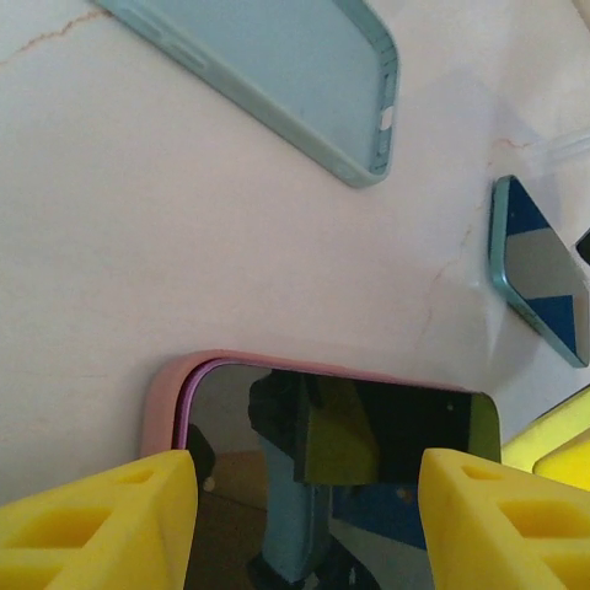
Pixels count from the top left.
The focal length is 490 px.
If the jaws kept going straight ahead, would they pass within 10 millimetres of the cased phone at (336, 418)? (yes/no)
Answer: No
